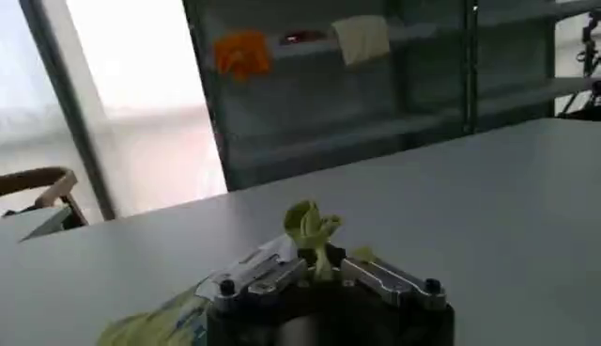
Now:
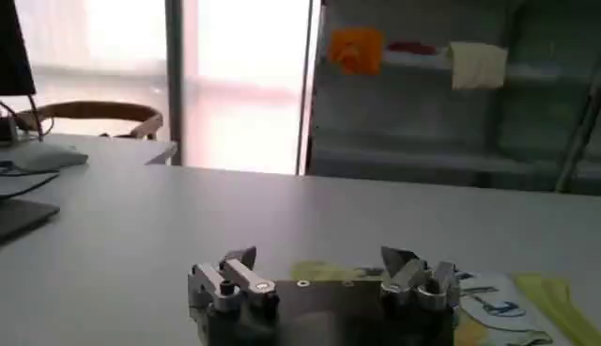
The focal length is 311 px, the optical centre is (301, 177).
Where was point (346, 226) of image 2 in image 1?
[224, 245]
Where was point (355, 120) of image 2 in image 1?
[273, 120]
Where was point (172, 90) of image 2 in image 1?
[79, 142]
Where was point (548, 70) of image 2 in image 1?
[426, 25]
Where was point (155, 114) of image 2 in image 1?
[65, 172]
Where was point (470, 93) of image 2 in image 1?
[372, 64]
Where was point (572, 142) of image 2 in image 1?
[465, 86]
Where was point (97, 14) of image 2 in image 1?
out of view
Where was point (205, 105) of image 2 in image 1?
[120, 148]
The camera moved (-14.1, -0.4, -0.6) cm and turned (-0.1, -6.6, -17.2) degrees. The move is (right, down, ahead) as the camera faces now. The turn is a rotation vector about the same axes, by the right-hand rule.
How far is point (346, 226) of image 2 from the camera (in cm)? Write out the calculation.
Same point in image 1: (224, 245)
Lens distortion: small
With the camera's turn undone = (224, 245) rotated by (0.1, 6.6, 17.2) degrees = (245, 223)
Disparity in x = 245 − 346 = -101 px
Pixels from centre = 245 − 301 = -56 px
Depth = (focal length × move right − pixels from centre × move ahead) / disparity = (311 × (-14.1) − (-56) × (-0.6)) / (-101) = (-4385.1 − 33.6) / (-101) = -4418.7 / (-101) = 43.7 cm
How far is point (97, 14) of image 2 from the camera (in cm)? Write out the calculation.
Same point in image 1: out of view, so can't triangulate
Estimated depth ≈ 158.0 cm
